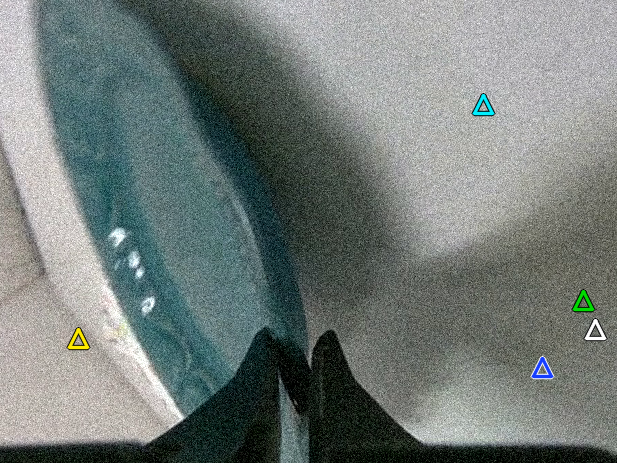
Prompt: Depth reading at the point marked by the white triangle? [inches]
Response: 4.5 inches

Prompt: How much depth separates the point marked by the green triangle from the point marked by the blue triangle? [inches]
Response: 0.8 inches

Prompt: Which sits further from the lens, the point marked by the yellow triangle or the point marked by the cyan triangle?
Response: the point marked by the yellow triangle

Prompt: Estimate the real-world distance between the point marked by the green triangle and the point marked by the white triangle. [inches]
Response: 0.3 inches

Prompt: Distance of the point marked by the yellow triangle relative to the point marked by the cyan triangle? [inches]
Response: 40.7 inches

